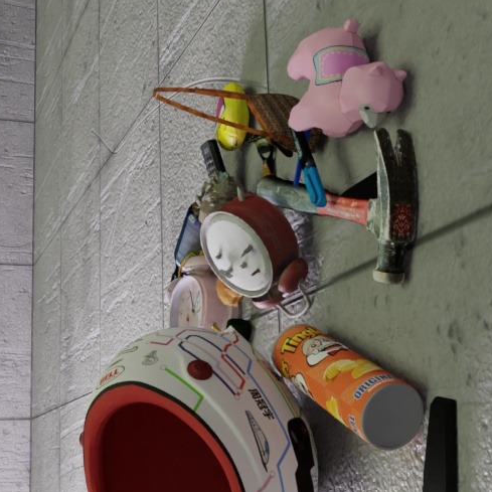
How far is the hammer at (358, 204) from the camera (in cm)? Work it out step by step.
Opposite edges: (255, 191), (418, 191)
True size across the line of sight ≈ 17.3 cm
Apparent size = 418 − 255 = 163 px
Focal length ≈ 920 px
Depth = focal length × true size / apparent size = 920 × 17.3 / 163 = 97.6 cm
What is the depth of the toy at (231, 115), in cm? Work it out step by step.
Opposite edges: (239, 83), (229, 150)
True size across the line of sight ≈ 9.2 cm
Apparent size = √((239 − 229)² + (150 − 83)²) = 68 px
Depth = focal length × true size / apparent size = 920 × 9.2 / 68 = 124.5 cm
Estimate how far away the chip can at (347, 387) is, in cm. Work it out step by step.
Opposite edges: (282, 333), (416, 435)
True size across the line of sight ≈ 16.4 cm
Apparent size = √((416 − 282)² + (435 − 333)²) = 168 px
Depth = focal length × true size / apparent size = 920 × 16.4 / 168 = 89.8 cm
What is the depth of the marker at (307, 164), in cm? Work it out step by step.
Opposite edges: (295, 130), (314, 207)
True size across the line of sight ≈ 8.2 cm
Apparent size = √((314 − 295)² + (207 − 130)²) = 79 px
Depth = focal length × true size / apparent size = 920 × 8.2 / 79 = 95.5 cm
